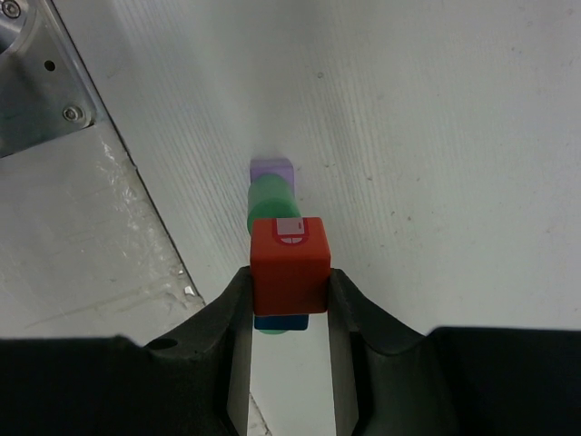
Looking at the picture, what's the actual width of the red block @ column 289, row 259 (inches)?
1.2 in.

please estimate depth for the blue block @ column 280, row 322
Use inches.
6.0 in.

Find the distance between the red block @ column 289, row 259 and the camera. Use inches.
5.3 in.

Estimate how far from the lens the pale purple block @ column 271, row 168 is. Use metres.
0.240 m.

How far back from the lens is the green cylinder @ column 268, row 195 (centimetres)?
19.1 cm.

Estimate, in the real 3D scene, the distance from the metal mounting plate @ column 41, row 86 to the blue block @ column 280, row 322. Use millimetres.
209 mm.

